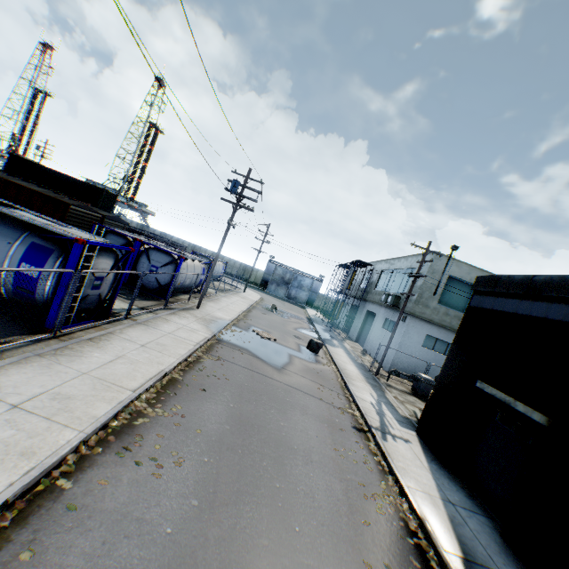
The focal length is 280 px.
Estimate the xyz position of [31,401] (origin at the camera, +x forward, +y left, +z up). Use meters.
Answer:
(5.77, 5.13, -2.37)

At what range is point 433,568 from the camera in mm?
5762

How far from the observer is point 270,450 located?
24.6ft

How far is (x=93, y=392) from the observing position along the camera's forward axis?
6.76m

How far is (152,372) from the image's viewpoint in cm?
873

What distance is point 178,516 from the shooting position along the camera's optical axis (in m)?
4.81

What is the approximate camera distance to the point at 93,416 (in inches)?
237

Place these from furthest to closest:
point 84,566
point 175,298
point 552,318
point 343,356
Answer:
point 343,356 > point 175,298 > point 552,318 > point 84,566

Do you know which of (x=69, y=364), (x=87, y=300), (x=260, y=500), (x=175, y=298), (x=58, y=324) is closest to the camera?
(x=260, y=500)

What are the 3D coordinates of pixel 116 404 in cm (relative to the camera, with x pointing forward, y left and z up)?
(667, 393, -280)

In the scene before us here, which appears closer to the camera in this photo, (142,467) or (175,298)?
(142,467)

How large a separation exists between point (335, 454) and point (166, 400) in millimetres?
5178

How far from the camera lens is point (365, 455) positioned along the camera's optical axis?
9062 mm

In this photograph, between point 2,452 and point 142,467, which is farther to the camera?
point 142,467

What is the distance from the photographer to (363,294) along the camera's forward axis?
3312cm

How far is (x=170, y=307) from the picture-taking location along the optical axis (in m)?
16.9

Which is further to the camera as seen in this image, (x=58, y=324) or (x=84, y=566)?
(x=58, y=324)

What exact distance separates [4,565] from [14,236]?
8732 mm

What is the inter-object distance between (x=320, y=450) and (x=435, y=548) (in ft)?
10.7

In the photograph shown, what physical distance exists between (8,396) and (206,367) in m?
5.96

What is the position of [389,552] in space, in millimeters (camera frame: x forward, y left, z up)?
(5738, -2125, -5407)

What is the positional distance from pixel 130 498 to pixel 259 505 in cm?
240

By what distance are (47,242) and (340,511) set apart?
11006 millimetres
